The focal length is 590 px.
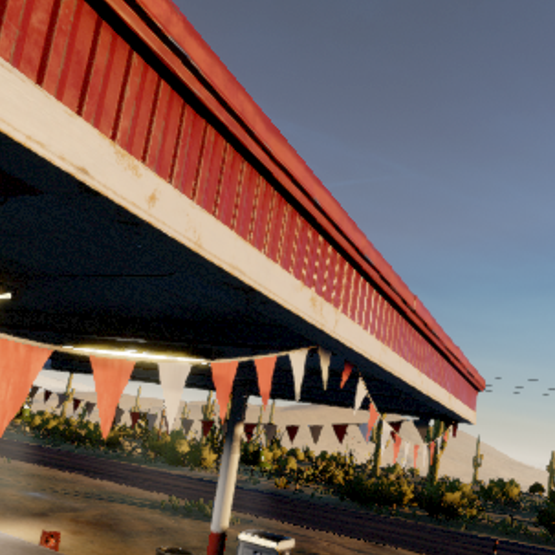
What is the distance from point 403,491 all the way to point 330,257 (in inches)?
1152

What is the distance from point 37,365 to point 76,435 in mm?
43563

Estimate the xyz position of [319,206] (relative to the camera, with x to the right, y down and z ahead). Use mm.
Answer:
(235, -415, 3636)

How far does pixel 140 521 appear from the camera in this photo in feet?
52.8

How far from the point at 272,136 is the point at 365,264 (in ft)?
5.73

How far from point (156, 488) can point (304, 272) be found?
22.0m

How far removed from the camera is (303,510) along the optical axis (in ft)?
77.1

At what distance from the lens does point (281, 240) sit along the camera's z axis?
11.2 ft

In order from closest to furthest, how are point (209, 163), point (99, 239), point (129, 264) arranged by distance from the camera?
point (209, 163) → point (99, 239) → point (129, 264)

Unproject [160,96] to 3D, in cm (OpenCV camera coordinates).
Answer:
(-48, -72, 240)

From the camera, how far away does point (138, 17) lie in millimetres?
2165

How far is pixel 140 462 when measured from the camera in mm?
35503

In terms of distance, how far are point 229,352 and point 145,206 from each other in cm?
606

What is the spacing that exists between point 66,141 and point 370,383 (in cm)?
744

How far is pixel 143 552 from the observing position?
12955 mm

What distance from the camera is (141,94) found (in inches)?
90.5

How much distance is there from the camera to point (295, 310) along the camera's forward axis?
355 cm

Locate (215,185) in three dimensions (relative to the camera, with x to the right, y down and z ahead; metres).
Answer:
(-0.30, -0.42, 2.77)

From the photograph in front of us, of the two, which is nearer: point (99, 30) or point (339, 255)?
point (99, 30)

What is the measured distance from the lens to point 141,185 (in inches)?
89.1

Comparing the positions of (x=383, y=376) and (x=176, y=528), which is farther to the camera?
(x=176, y=528)

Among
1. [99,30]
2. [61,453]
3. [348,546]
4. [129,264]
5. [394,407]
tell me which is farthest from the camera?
[61,453]

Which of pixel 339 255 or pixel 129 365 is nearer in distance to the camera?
pixel 129 365
